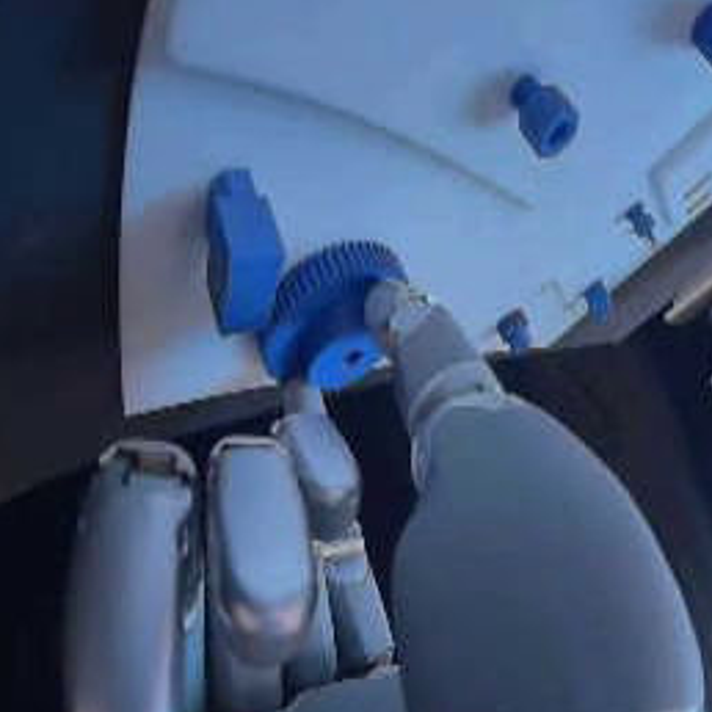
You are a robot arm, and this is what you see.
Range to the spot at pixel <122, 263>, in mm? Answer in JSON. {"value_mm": 86}
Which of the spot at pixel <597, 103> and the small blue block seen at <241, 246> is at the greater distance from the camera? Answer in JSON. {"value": "spot at pixel <597, 103>"}
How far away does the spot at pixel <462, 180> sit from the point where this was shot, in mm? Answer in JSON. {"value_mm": 119}
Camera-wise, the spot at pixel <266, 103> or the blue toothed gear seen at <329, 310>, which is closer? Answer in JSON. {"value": "spot at pixel <266, 103>"}
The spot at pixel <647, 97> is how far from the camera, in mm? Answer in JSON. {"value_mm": 103}
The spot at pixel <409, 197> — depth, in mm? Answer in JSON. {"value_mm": 116}
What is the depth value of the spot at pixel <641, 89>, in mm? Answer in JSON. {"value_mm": 100}
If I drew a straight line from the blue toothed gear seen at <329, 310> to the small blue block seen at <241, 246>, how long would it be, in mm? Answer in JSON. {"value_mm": 58}
